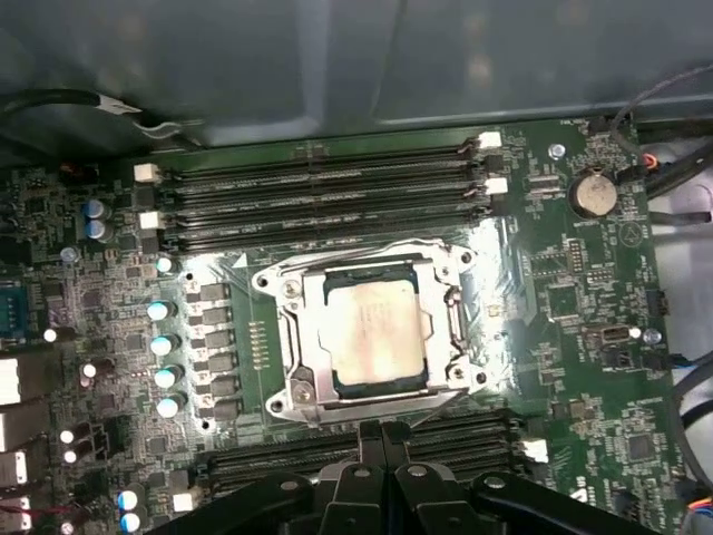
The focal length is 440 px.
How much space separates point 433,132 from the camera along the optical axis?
206 mm

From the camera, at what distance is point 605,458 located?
0.208 m

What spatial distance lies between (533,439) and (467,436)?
2.8cm

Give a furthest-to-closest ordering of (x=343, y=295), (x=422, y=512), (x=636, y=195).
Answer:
(x=636, y=195) → (x=343, y=295) → (x=422, y=512)

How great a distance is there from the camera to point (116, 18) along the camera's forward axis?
0.379 feet

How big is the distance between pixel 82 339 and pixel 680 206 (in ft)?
0.997

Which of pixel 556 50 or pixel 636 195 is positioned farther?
pixel 636 195

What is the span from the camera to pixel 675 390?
0.643 ft

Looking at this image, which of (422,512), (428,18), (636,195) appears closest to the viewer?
(422,512)

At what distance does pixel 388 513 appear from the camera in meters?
0.111

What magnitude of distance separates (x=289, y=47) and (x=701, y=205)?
232mm

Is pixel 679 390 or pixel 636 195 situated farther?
pixel 636 195

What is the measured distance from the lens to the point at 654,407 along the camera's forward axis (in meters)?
0.212

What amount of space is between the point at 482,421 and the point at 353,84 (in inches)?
6.07

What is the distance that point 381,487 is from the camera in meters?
0.106

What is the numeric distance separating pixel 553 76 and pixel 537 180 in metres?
0.051

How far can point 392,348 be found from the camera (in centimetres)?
19.5

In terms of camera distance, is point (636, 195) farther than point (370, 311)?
Yes

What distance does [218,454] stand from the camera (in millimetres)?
191

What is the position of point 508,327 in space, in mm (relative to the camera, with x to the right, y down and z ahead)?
(73, 26, 207)

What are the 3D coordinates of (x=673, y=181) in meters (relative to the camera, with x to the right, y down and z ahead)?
(0.165, -0.047, 0.226)

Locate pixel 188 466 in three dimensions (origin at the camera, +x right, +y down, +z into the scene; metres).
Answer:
(-0.072, 0.085, 0.192)

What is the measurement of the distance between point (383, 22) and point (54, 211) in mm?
163
